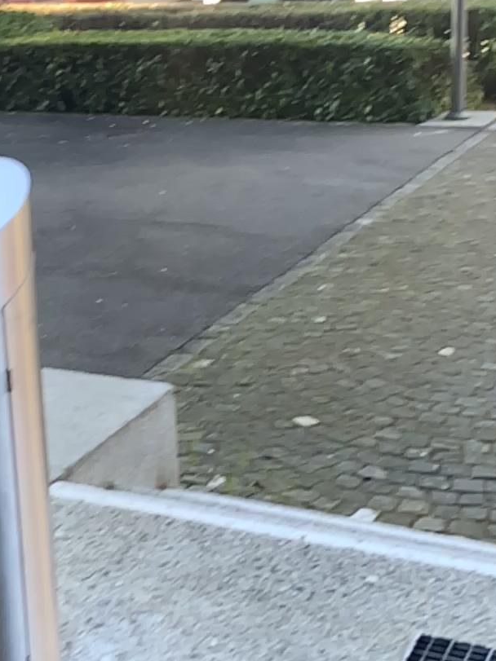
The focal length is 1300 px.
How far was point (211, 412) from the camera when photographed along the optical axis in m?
5.02

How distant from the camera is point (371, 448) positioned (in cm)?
479

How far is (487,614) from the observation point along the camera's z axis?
2.90 meters

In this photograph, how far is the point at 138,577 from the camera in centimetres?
305

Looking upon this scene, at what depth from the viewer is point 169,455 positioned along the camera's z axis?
4601 millimetres

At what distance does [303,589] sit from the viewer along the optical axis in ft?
9.86
